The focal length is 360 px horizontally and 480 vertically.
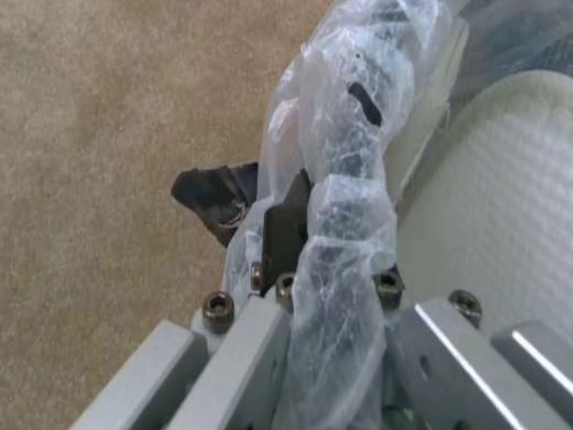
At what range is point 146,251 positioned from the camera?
1.266 ft

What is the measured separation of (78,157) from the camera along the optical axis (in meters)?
0.41

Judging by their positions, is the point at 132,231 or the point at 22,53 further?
the point at 22,53

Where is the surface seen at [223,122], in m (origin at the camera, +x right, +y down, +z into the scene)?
(-0.083, -0.091, 0.468)

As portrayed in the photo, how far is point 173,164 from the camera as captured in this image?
432 mm

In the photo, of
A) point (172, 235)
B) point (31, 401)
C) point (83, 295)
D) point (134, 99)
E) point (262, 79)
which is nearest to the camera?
point (31, 401)

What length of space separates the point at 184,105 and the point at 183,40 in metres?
0.09

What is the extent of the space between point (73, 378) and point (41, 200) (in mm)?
150

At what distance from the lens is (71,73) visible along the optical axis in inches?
17.39

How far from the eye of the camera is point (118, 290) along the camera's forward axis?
1.199 feet

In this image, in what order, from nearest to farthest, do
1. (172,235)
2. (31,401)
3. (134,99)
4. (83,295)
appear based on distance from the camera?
(31,401) → (83,295) → (172,235) → (134,99)

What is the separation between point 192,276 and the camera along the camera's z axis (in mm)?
389

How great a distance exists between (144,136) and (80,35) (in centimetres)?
15.0

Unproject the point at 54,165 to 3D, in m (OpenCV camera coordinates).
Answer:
(-0.260, -0.042, 0.396)

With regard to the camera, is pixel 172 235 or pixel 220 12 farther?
pixel 220 12

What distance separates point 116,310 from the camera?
35.8 cm

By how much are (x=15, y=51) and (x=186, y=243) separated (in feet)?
0.95

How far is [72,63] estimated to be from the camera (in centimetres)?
44.7

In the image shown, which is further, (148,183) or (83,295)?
(148,183)

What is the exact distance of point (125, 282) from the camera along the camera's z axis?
370mm

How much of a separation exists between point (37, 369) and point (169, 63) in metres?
0.31

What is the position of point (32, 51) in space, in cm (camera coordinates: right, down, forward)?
(-32.0, -15.4, 44.0)

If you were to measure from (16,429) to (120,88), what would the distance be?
0.977ft
